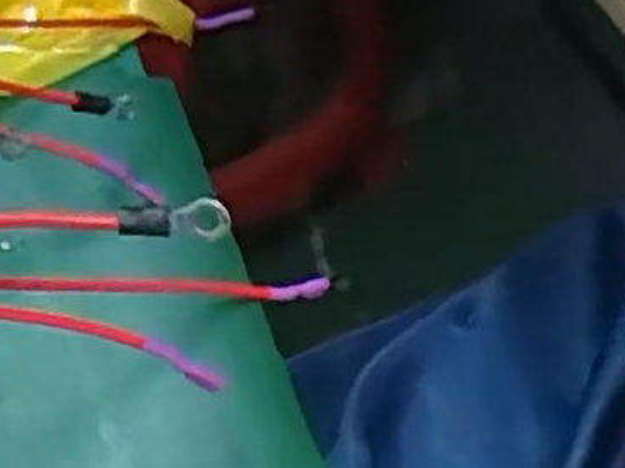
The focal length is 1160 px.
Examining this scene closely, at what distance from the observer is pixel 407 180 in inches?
64.68

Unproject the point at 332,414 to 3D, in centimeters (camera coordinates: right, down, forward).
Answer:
(0.9, 8.4, 53.8)

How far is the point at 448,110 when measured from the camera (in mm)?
1593

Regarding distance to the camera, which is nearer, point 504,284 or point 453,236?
point 504,284

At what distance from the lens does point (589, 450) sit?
1.530 ft

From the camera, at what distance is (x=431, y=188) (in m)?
1.685

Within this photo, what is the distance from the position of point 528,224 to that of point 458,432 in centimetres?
140.4

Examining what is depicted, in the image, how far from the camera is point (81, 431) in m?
0.376

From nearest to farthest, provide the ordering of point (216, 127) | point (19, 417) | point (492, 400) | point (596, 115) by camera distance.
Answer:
point (19, 417) < point (492, 400) < point (216, 127) < point (596, 115)

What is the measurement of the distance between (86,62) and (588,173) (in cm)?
147.8

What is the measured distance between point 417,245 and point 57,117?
4.374 feet

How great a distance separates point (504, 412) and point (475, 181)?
1262 mm

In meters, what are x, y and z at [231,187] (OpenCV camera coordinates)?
(-0.089, -0.051, 1.276)

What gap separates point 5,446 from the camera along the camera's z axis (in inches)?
14.79

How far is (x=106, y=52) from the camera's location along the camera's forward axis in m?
0.489

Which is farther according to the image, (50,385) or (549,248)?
(549,248)

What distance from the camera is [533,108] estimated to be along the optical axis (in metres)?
1.724

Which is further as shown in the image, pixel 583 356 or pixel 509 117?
pixel 509 117

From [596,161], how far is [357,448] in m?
1.505

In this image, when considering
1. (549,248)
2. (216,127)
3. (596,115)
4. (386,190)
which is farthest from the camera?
(596,115)

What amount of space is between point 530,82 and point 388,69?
0.296 meters

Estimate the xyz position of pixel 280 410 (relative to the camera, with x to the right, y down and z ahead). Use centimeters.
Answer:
(-1.1, 5.9, 38.8)

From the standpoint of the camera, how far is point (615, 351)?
0.481 m
